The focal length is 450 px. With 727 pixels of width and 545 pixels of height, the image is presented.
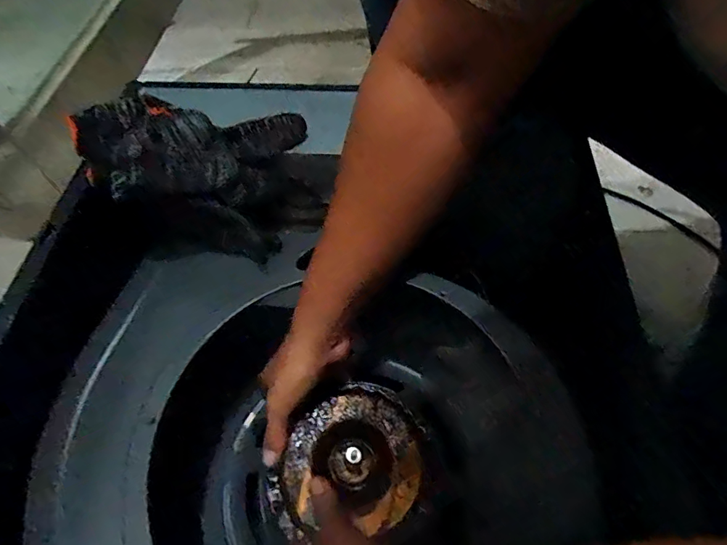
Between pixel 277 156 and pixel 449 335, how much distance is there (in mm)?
271

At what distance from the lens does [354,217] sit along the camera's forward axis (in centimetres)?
31.3

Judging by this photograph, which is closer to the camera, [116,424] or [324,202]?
[116,424]

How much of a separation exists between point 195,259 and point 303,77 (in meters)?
0.902

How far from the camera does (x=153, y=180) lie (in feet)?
1.056

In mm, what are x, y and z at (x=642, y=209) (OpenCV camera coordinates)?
(431, -98, 697)

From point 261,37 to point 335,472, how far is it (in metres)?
1.384

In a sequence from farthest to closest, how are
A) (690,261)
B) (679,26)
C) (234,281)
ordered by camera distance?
1. (690,261)
2. (234,281)
3. (679,26)

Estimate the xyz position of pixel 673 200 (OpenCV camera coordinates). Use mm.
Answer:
(467, -109, 680)

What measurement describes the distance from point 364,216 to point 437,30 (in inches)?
4.81

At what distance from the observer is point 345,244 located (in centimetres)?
32.1

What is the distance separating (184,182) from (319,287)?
0.411 ft

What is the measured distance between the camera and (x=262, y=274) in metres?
0.394

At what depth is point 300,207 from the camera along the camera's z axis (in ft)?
1.243

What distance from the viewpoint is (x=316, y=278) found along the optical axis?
33.4cm

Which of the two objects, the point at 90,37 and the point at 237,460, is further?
the point at 90,37

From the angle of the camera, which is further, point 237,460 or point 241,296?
point 237,460

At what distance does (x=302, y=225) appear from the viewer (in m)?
0.403

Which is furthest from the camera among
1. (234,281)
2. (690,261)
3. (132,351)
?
(690,261)

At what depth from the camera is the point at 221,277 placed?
39.0 cm

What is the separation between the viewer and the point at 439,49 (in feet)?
0.799

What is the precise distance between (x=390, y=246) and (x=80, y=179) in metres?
0.243

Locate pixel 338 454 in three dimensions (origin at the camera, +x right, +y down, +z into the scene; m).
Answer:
(-0.020, 0.151, 0.374)
